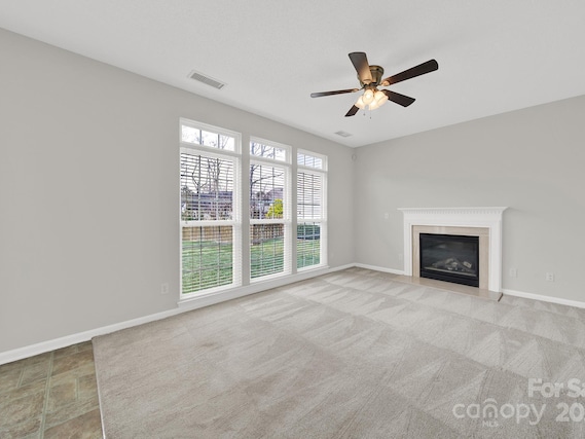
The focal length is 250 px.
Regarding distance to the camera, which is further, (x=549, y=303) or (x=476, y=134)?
(x=476, y=134)

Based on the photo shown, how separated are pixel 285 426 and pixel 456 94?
160 inches

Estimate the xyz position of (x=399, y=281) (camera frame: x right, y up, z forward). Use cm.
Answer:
(202, -116, 453)

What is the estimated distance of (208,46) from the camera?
8.07 ft

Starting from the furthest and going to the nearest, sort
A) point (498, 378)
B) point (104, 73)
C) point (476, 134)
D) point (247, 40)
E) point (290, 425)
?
point (476, 134) > point (104, 73) > point (247, 40) > point (498, 378) > point (290, 425)

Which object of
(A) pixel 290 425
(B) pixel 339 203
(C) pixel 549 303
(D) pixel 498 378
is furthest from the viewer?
(B) pixel 339 203

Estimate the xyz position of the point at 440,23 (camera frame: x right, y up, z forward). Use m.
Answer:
(1.25, 1.64, 2.01)

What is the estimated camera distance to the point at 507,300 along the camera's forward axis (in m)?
3.47

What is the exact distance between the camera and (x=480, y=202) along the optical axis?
404 cm

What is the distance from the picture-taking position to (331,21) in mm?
2064

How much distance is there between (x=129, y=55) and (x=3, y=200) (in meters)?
1.79

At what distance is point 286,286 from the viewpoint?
4.39 meters

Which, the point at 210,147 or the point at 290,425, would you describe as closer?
the point at 290,425

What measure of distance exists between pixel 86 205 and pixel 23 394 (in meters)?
1.64

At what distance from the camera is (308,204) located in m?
5.07

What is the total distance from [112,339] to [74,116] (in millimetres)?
2311

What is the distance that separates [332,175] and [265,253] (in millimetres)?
2357

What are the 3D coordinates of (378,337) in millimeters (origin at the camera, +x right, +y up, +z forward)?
(909, -1232, 2532)

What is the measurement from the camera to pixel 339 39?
227cm

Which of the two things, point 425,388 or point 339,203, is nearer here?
point 425,388

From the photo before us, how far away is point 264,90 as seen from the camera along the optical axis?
10.8 ft

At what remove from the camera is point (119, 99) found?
289 centimetres

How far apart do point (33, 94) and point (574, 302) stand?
6771 mm
